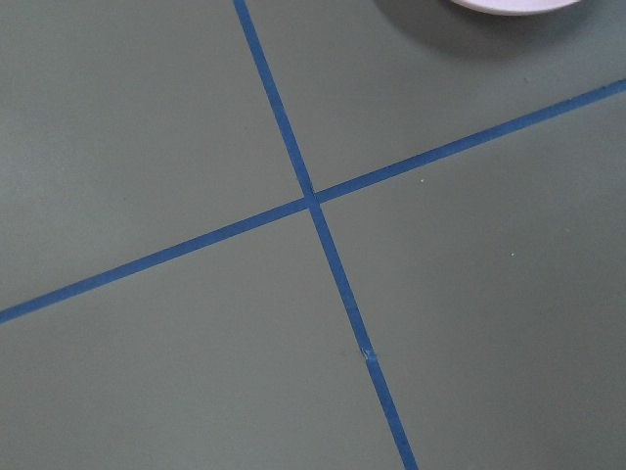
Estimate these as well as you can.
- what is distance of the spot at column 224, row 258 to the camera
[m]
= 0.383
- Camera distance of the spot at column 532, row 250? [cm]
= 37.4
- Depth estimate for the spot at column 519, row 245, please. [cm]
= 37.5
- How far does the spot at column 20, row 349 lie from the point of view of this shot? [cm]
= 38.4
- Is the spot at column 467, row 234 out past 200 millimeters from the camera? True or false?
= True
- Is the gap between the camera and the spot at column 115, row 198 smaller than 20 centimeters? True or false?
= False
